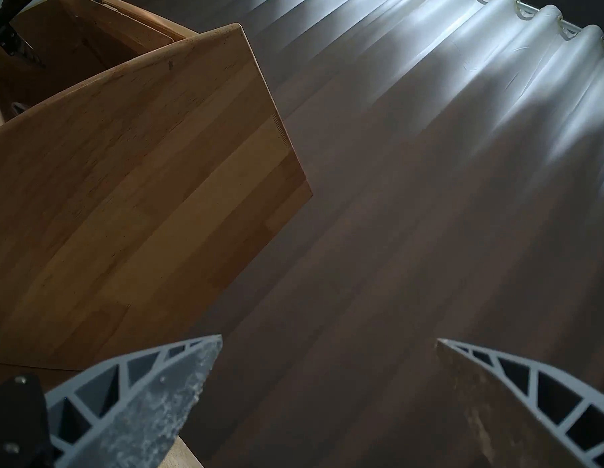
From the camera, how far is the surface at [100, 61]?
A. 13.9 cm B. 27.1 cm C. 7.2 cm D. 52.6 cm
D. 52.6 cm
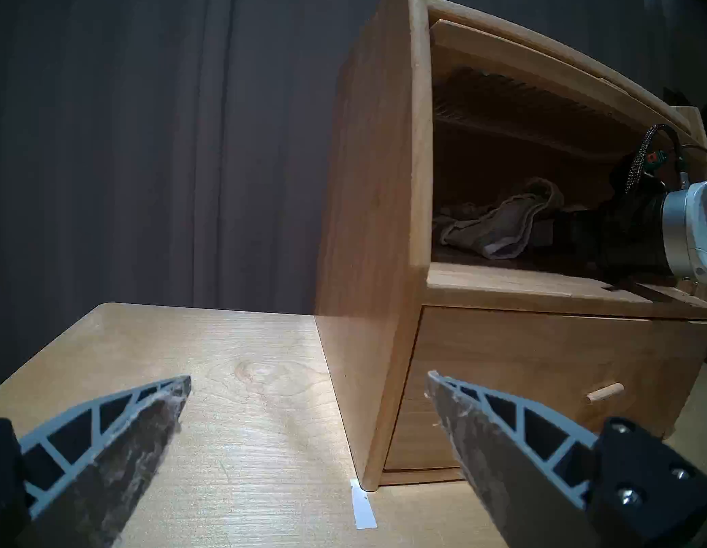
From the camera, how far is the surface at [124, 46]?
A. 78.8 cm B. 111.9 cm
A. 78.8 cm
